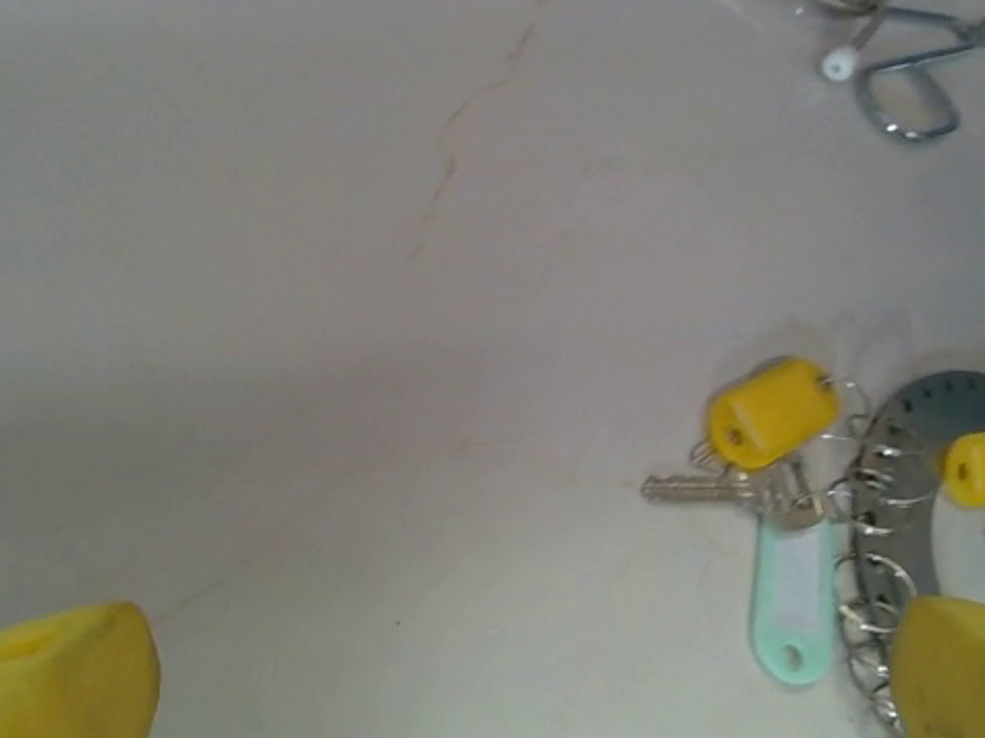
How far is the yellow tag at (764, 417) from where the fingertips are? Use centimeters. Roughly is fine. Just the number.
14
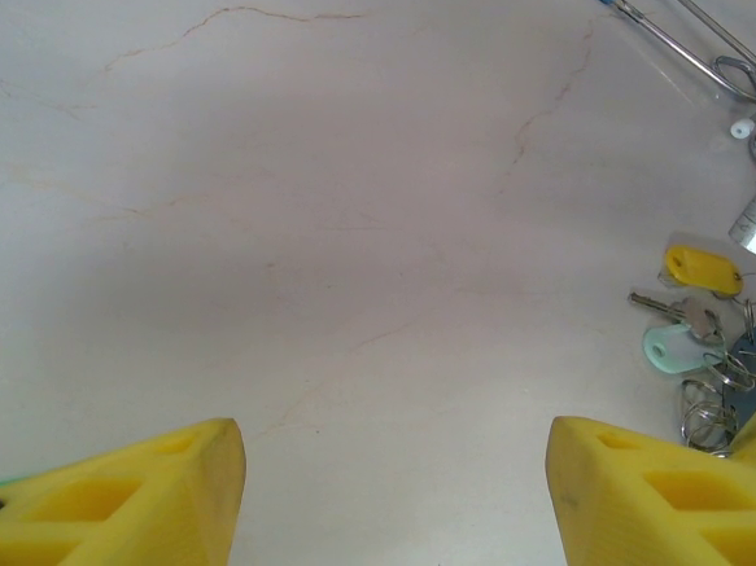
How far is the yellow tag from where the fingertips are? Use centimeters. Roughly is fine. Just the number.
23
